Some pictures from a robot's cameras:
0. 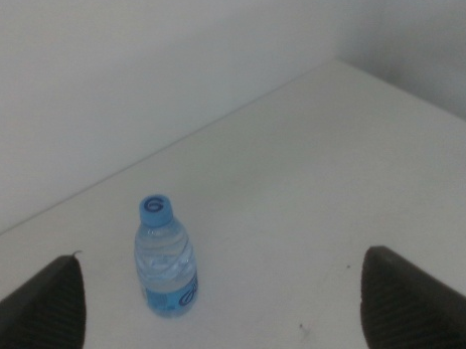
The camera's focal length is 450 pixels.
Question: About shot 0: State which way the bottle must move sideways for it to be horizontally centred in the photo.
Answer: right

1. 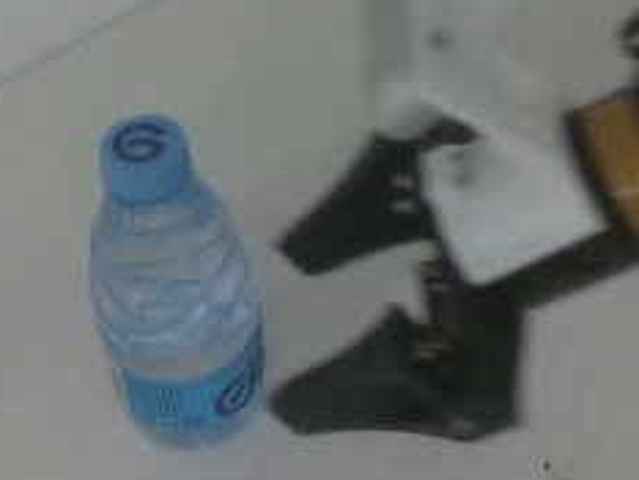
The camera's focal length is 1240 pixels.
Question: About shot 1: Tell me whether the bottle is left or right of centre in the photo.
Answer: left

